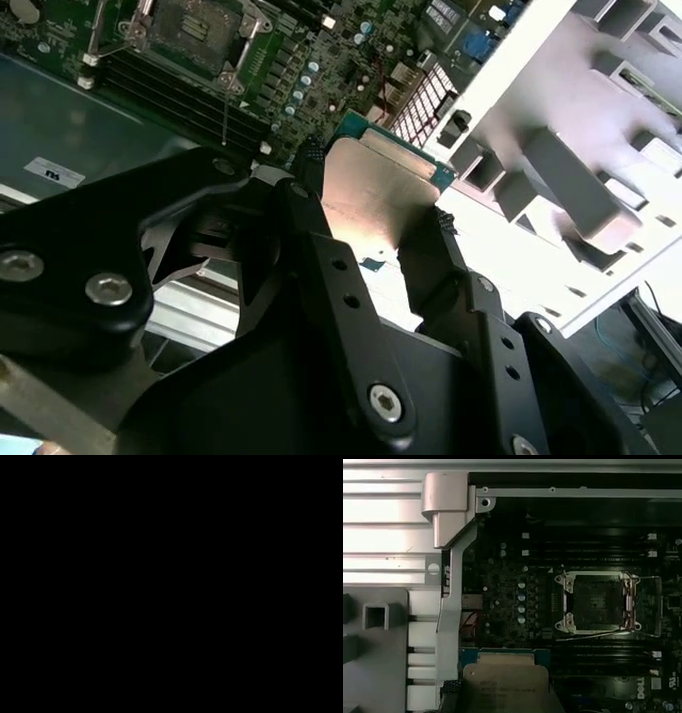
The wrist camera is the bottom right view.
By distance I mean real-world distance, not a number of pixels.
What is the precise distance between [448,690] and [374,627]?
276 millimetres

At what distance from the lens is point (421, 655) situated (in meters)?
0.389

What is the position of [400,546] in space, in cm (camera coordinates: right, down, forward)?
(-14.4, -5.1, 39.0)

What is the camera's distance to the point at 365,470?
0.390 meters

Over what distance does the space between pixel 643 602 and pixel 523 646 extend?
15.2 centimetres

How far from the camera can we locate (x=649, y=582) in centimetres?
38.7

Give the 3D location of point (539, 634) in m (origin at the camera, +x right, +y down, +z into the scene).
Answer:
(0.031, 0.057, 0.377)

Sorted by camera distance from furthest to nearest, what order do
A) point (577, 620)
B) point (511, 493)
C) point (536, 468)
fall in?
point (536, 468) > point (577, 620) > point (511, 493)

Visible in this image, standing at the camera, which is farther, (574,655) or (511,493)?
(574,655)

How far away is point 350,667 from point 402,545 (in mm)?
167

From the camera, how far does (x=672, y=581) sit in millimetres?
389

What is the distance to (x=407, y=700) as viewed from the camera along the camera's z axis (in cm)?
38.6

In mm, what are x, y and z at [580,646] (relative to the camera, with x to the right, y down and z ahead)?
(79, 71, 379)

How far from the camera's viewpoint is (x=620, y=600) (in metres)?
0.382

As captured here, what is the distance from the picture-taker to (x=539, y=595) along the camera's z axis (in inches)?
14.67

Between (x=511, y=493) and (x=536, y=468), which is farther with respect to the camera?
(x=536, y=468)

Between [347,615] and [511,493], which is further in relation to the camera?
[347,615]

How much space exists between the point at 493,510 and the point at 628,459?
262mm

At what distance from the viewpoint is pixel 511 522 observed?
1.187ft

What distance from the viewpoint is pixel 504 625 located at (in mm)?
375

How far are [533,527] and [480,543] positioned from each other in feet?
0.219

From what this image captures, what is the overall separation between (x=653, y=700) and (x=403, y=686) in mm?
300

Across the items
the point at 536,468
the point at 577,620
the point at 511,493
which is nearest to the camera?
the point at 511,493
